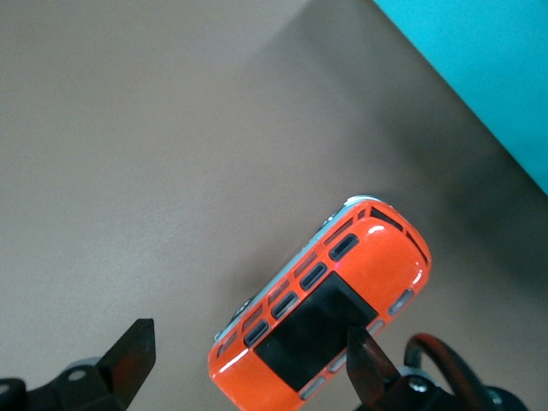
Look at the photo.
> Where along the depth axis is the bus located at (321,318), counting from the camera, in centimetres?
15.2 centimetres
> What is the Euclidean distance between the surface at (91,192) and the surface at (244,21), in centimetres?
14.1 centimetres
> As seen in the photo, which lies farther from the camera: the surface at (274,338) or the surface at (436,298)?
The surface at (436,298)
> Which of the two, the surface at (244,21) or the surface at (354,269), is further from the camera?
The surface at (244,21)
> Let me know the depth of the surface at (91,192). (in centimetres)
20.7 centimetres
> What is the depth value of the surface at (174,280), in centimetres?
20.5 centimetres
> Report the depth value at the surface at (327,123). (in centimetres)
19.6 centimetres
